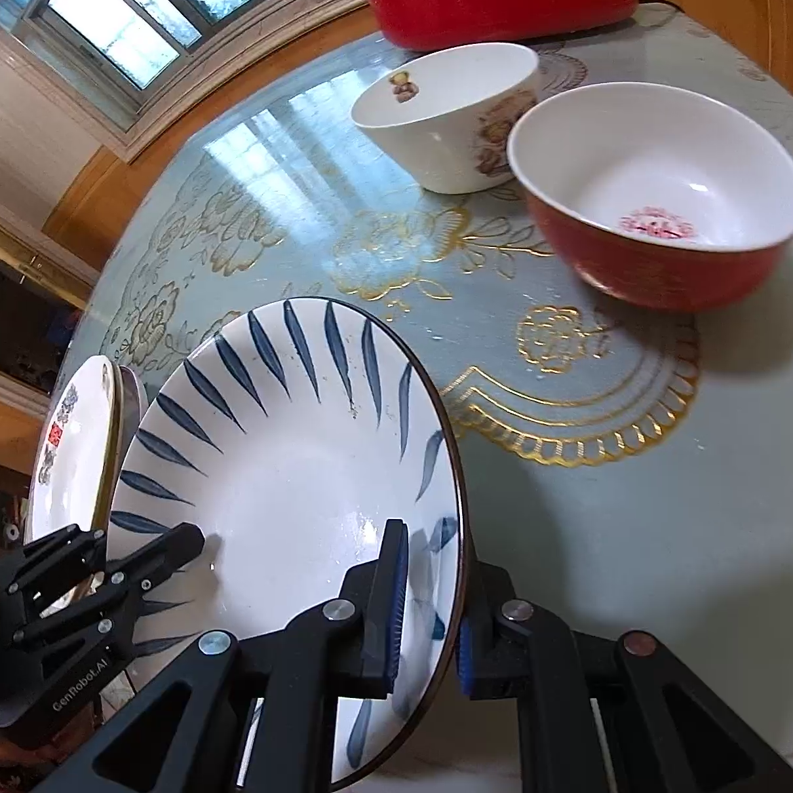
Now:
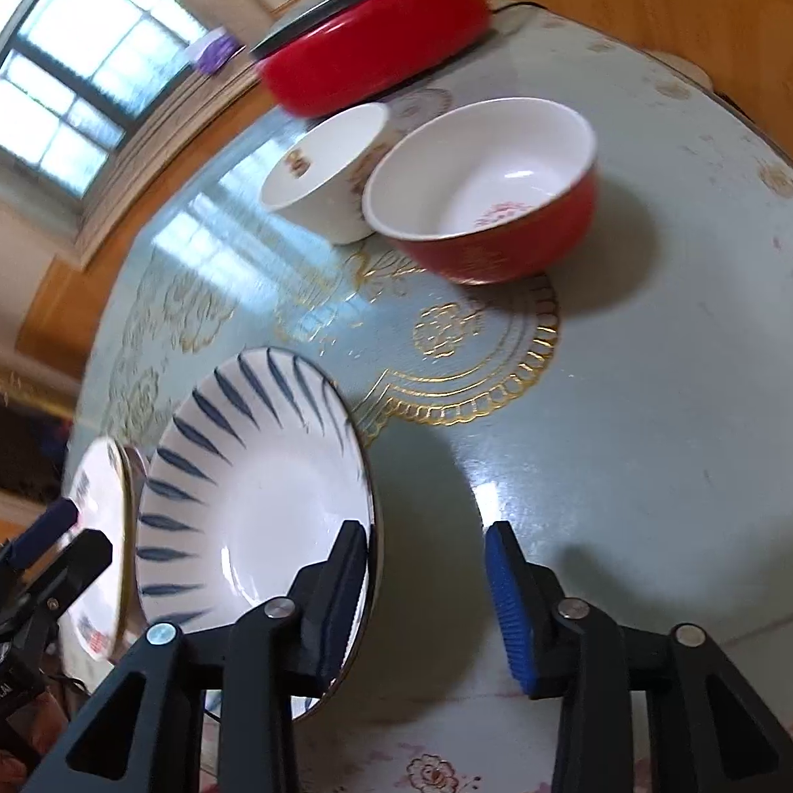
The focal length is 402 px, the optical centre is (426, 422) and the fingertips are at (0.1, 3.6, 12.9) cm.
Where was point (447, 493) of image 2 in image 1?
[525, 544]
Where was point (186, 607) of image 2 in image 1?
[163, 594]
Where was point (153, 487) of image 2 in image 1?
[143, 440]
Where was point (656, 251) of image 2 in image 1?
out of view
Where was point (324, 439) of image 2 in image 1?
[377, 432]
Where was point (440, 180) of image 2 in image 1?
[593, 156]
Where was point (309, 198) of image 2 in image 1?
[413, 127]
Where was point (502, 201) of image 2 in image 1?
[654, 207]
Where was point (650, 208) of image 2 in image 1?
out of view
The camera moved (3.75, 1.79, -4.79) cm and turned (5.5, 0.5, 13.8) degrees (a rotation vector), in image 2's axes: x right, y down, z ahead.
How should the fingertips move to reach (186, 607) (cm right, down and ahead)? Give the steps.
In image 1: (163, 594)
Lens distortion: too large to triangulate
Depth ~ 18.6 cm
Right of the camera ~ -14.0 cm
Down from the camera ~ 10.8 cm
Offset = (right, down, depth) - fingertips = (-14.0, 10.8, 18.6) - (0.1, 3.6, 12.9) = (-14.1, 7.2, 5.7) cm
Between the fingers? no
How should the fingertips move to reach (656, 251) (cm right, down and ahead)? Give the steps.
In image 1: out of view, so can't triangulate
Depth ~ 17.6 cm
Right of the camera ~ 12.4 cm
Down from the camera ~ -9.2 cm
Offset = (right, down, depth) - fingertips = (12.4, -9.2, 17.6) - (0.1, 3.6, 12.9) = (12.3, -12.8, 4.7) cm
Between the fingers? no
